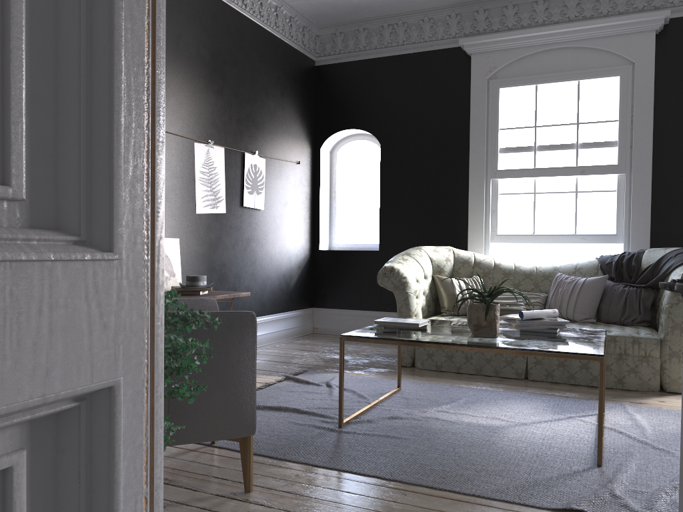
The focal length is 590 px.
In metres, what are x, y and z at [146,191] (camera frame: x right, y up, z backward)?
(-0.27, 0.11, -0.81)

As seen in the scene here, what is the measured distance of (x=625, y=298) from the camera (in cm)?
521

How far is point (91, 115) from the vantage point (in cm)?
75

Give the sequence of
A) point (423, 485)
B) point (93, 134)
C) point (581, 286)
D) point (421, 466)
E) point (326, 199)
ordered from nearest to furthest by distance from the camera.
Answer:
point (93, 134) < point (423, 485) < point (421, 466) < point (581, 286) < point (326, 199)

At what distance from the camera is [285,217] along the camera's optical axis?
7.04 m

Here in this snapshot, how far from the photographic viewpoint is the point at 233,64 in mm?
6028

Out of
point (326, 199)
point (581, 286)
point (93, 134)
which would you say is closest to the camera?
point (93, 134)

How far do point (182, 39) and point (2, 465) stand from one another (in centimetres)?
528

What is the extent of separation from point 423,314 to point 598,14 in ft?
12.1

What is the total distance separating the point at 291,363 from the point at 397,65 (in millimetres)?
3887

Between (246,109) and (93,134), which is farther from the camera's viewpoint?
(246,109)

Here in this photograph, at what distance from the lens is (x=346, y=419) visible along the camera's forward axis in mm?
3626

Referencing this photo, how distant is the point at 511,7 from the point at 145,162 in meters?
6.71

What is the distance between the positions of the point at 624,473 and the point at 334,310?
4999mm

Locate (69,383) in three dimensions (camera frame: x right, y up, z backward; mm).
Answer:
(-324, -137, -705)

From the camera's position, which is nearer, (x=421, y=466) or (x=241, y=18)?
(x=421, y=466)

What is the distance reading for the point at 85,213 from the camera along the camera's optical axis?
29.1 inches

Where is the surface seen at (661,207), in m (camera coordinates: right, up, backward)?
(3.27, 0.62, -6.04)

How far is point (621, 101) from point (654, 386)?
3053 millimetres

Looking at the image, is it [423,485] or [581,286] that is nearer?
[423,485]

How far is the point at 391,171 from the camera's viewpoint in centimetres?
724

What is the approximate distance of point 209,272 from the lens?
18.8 ft

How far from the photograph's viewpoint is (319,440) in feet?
10.8
